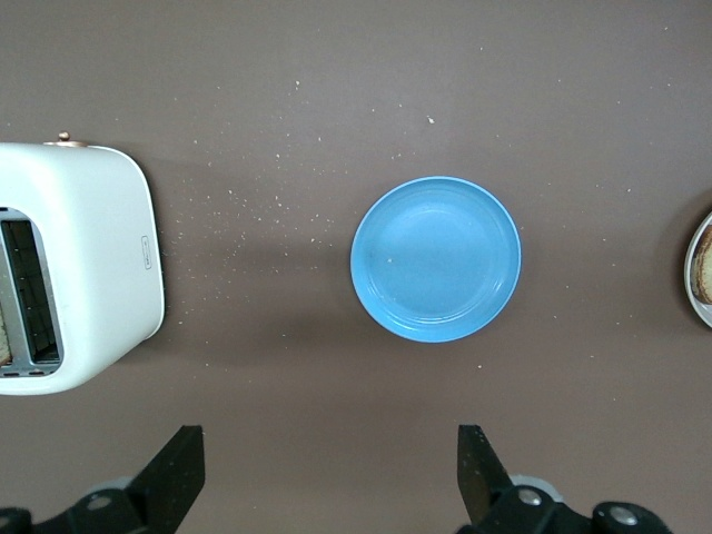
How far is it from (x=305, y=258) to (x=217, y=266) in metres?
0.108

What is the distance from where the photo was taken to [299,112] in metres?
0.484

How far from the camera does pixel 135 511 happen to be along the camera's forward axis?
10.1 centimetres

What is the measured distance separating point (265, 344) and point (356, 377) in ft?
0.411

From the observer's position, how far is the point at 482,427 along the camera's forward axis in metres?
0.580

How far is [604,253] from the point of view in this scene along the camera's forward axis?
1.723ft

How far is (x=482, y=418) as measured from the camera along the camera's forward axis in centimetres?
57.7

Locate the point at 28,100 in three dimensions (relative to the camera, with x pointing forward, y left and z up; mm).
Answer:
(477, 370, 191)

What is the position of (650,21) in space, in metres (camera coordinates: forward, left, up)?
(0.466, -0.316, 0.272)

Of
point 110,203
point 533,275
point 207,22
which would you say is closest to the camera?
point 110,203

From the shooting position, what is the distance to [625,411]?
0.576m

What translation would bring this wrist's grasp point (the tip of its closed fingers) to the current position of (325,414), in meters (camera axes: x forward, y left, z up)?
(0.409, 0.035, -0.128)

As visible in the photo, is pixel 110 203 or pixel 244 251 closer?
pixel 110 203

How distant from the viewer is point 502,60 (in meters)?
0.474

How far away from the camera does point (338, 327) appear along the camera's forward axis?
0.545 meters

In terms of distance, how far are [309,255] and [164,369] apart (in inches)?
9.66

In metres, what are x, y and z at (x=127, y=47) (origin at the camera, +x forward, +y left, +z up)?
(0.467, 0.254, 0.245)

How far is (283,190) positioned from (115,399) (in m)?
0.359

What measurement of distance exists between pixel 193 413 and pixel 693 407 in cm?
67.2

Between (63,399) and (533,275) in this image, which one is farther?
(63,399)

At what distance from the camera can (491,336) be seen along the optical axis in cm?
55.0

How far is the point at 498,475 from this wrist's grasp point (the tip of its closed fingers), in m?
0.069

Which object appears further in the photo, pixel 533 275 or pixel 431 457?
pixel 431 457

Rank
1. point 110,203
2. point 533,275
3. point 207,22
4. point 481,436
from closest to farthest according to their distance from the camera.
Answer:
point 481,436 → point 110,203 → point 207,22 → point 533,275

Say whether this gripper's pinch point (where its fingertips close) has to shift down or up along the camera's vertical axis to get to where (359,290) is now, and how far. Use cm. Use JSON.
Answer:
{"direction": "up", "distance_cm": 3.9}

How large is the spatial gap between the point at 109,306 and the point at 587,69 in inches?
22.04

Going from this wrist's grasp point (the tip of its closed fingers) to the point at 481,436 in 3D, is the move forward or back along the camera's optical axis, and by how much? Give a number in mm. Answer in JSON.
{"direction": "back", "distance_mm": 28}
